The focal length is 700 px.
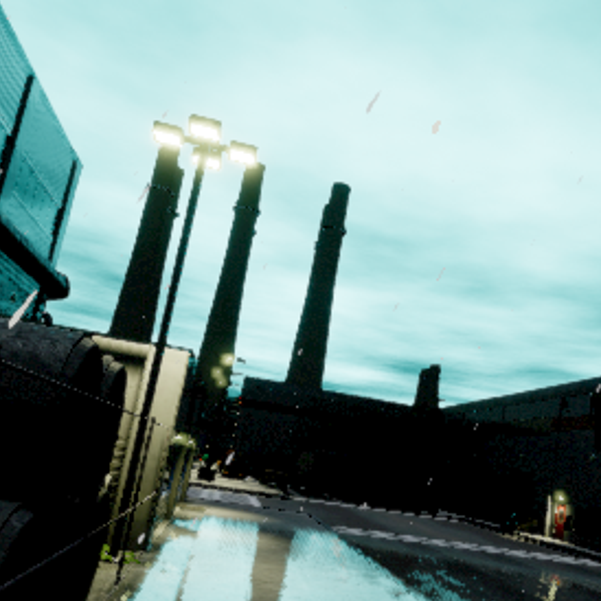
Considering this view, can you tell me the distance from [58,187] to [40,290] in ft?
15.7

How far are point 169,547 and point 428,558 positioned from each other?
35.9ft

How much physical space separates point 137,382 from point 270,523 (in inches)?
483

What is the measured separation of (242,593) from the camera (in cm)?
1331

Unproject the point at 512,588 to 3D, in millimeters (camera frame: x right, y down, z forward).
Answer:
(6580, 8943, 20406)

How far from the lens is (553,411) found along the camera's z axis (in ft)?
160

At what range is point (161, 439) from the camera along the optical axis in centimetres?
1821

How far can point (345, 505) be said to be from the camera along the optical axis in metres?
55.1

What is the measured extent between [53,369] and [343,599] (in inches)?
356

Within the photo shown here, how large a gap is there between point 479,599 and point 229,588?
7.61 metres

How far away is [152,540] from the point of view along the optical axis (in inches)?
769

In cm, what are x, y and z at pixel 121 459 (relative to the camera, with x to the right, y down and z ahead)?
(-426, 403, 1823)

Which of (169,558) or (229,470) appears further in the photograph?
(229,470)

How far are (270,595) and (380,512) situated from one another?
41.5m

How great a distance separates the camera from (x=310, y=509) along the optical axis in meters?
43.9

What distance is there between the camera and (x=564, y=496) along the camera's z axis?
44910 mm

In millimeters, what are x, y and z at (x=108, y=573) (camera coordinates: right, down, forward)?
(-3666, 5475, 14461)

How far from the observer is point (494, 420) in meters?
61.0

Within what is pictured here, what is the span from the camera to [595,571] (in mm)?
29457
